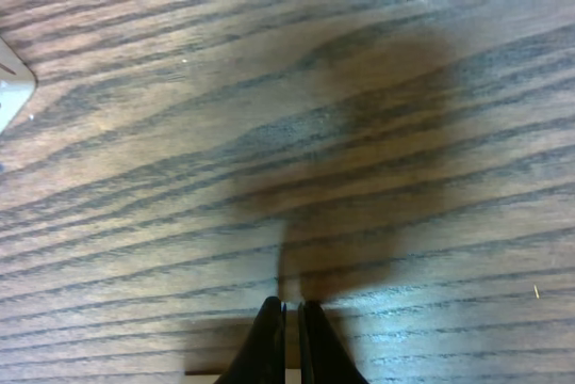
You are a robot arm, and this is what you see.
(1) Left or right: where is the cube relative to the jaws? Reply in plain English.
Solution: The cube? left.
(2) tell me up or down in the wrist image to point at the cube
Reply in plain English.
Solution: In the picture, up.
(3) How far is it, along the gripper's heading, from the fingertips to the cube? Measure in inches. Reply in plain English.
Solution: The cube: 0.6 inches.
